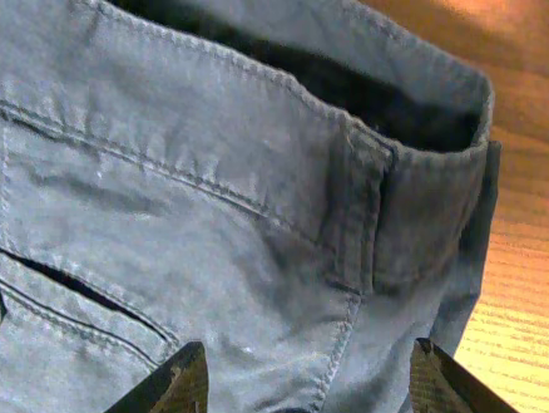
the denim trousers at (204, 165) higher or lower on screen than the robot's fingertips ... Higher.
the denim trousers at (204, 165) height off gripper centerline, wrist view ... Up: 35 mm.
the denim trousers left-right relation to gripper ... Left.
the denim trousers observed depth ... 129 mm.
